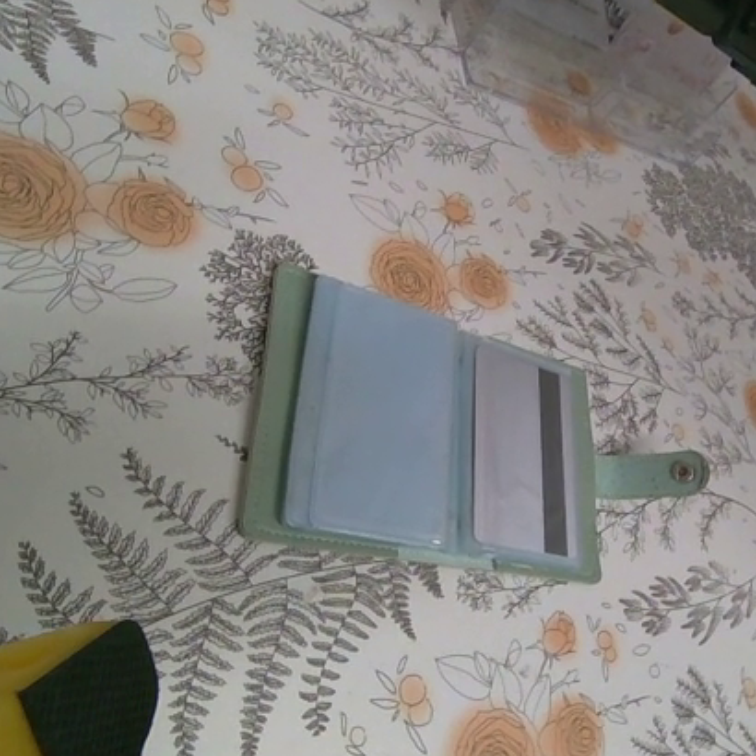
### Sideways distance, fingertips to the card holder at column 421, row 428, in inches? Roughly is fine.
left by 1

### What's the along-axis gap between the gripper tips and the card holder at column 421, row 428, in inches? Roughly is fine. Leave out the unit.
7

